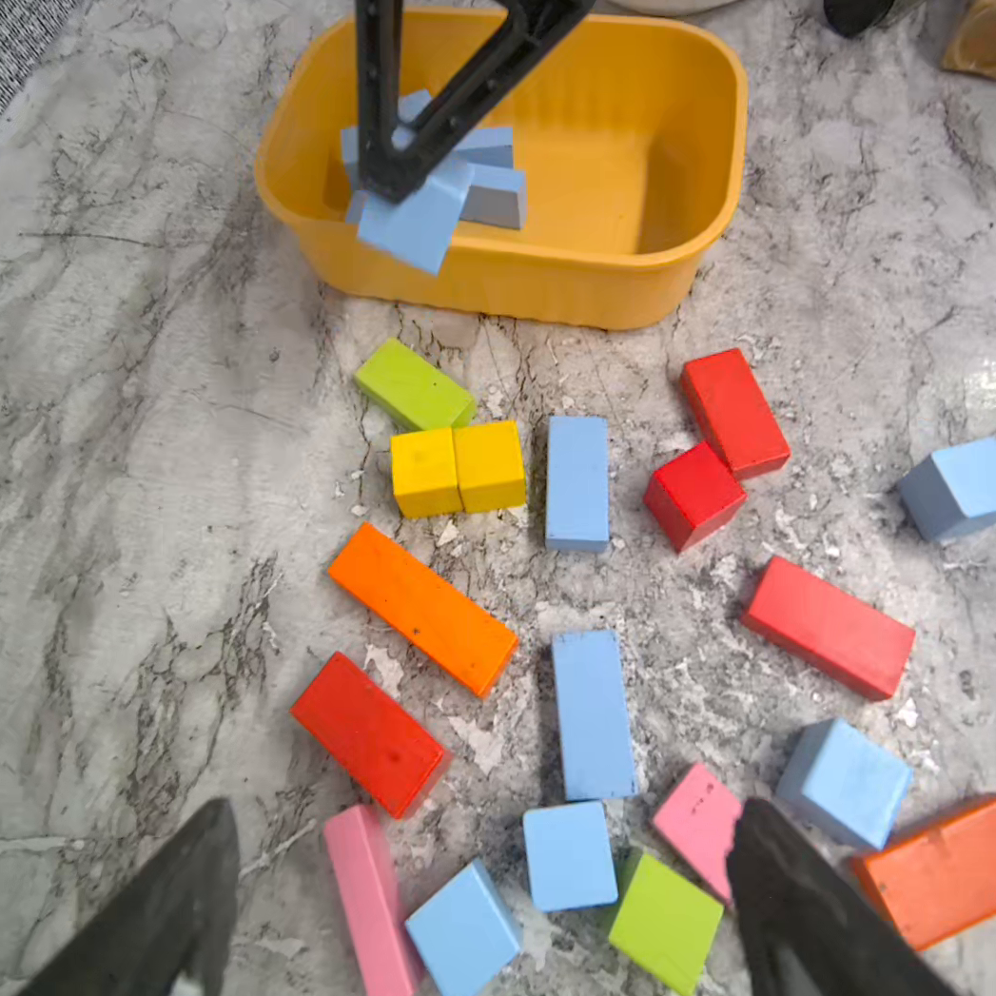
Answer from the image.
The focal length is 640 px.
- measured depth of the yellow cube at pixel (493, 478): 28 centimetres
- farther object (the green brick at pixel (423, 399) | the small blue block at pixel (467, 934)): the green brick
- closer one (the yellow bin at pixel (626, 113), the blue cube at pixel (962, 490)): the blue cube
